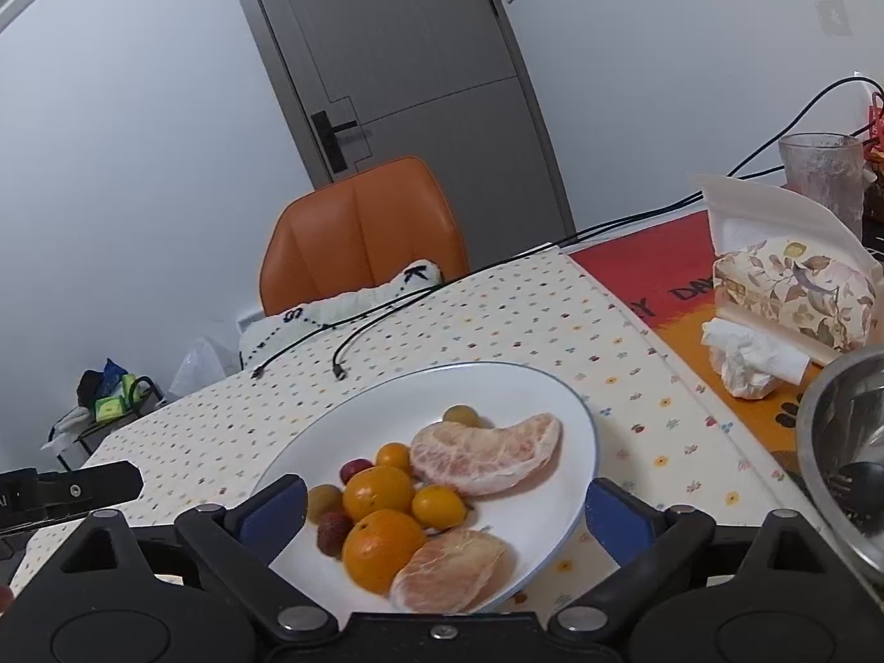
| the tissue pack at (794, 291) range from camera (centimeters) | 23.6 |
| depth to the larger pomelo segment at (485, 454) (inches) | 9.8 |
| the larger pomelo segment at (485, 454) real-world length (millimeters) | 80 |
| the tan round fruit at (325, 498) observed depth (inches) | 10.4 |
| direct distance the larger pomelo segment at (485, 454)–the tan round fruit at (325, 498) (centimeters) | 9.6 |
